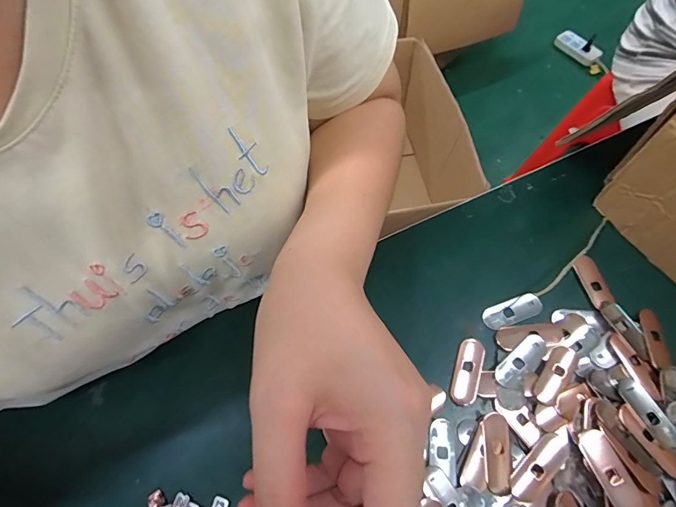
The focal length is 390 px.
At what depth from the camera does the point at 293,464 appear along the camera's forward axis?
134 millimetres

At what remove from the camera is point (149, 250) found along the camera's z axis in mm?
211

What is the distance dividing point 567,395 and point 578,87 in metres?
1.351

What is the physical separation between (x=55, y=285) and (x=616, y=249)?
1.364ft

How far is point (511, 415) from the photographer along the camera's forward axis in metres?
0.281

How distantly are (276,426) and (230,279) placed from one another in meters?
0.143

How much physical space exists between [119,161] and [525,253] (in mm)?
315

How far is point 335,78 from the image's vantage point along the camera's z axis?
258 millimetres

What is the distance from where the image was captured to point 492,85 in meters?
1.375

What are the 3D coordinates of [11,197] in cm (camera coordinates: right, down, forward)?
(-14.1, -2.4, 16.8)

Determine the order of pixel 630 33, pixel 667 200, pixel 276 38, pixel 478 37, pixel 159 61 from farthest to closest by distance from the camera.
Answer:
pixel 478 37 > pixel 630 33 > pixel 667 200 > pixel 276 38 > pixel 159 61

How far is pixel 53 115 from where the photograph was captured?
0.157 metres

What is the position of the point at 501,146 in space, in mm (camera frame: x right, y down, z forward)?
(529, -346, 1257)

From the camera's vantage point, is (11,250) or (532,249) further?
(532,249)

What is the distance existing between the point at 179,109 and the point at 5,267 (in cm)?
10.9

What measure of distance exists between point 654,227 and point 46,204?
41.0 cm

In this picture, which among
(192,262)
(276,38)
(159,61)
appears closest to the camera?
(159,61)

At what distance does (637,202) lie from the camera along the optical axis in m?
0.316

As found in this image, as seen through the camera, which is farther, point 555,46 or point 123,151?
point 555,46

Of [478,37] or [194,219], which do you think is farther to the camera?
[478,37]

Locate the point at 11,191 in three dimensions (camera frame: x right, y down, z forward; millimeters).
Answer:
(-140, -27, 167)

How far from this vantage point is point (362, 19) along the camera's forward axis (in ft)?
0.823

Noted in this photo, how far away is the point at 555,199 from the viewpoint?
36.3 centimetres
